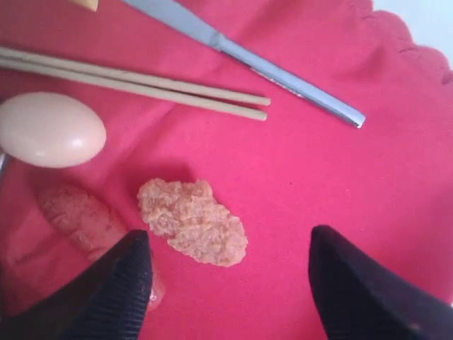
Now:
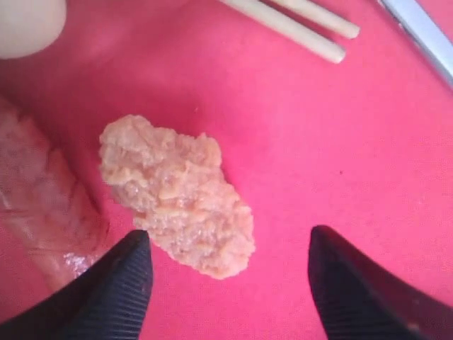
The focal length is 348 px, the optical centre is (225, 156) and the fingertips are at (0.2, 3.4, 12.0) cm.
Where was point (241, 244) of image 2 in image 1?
[237, 239]
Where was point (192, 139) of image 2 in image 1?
[191, 183]
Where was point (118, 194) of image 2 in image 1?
[155, 226]
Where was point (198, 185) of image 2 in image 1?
[202, 207]
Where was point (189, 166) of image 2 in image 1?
[193, 198]
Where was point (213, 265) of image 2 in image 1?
[224, 257]
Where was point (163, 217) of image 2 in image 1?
[185, 232]
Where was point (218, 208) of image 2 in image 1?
[217, 219]
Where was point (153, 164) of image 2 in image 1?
[172, 202]
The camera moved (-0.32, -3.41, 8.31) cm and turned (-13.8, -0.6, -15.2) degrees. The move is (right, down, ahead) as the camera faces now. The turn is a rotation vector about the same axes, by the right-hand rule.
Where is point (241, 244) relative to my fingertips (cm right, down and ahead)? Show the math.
Same point in image 1: (237, 239)
Lens distortion: small
With the camera's turn undone = (237, 239) rotated by (13.8, 0.6, 15.2) degrees = (230, 155)
Parallax in y = 155 - 244 = -89 px
Pixels from centre = 155 - 156 = -1 px
Depth = (focal length * move down - pixels from centre * move ahead) / parallax = (348 * (-3.41) - (-1) * 8.31) / (-89) = (-1186.68 - (-8.31)) / (-89) = -1178.37 / (-89) = 13.2 cm
Right of the camera = (x - centre x) * depth / focal length = (241 - 225) * 13.2 / 348 = 0.6 cm
Down from the camera = (y - centre y) * depth / focal length = (244 - 156) * 13.2 / 348 = 3.3 cm
Offset = (right, down, depth) - fingertips = (0.6, 3.3, 13.2) - (0.2, 3.4, 12.0) = (0.4, -0.1, 1.2) cm
Between the fingers? maybe
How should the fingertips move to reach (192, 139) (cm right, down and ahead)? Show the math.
Same point in image 1: (191, 183)
Lens distortion: small
With the camera's turn undone = (191, 183) rotated by (13.8, 0.6, 15.2) degrees = (199, 90)
Parallax in y = 90 - 139 = -49 px
Pixels from centre = 90 - 156 = -66 px
Depth = (focal length * move down - pixels from centre * move ahead) / parallax = (348 * (-3.41) - (-66) * 8.31) / (-49) = (-1186.68 - (-548.46)) / (-49) = -638.22 / (-49) = 13.0 cm
Right of the camera = (x - centre x) * depth / focal length = (192 - 225) * 13.0 / 348 = -1.2 cm
Down from the camera = (y - centre y) * depth / focal length = (139 - 156) * 13.0 / 348 = -0.6 cm
Offset = (right, down, depth) - fingertips = (-1.2, -0.6, 13.0) - (0.2, 3.4, 12.0) = (-1.4, -4.0, 1.0) cm
Between the fingers? no
